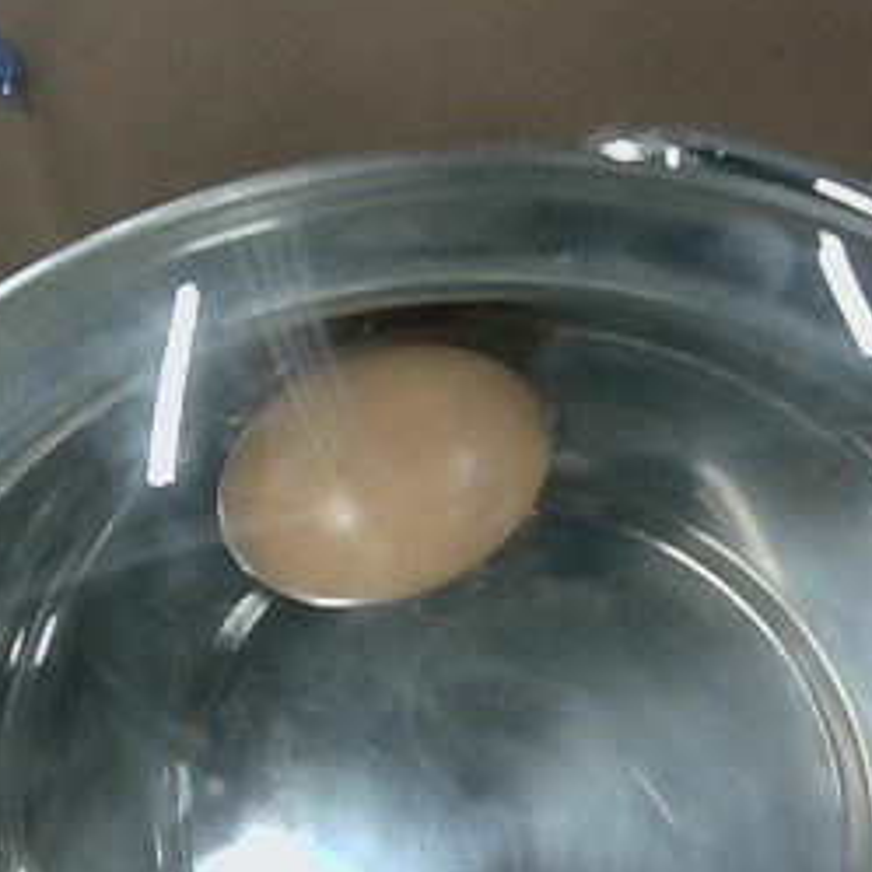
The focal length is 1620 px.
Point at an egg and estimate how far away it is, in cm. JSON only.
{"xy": [379, 481], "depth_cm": 27.0}
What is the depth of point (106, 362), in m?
0.232
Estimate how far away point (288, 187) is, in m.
0.216
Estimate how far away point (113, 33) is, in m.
0.341
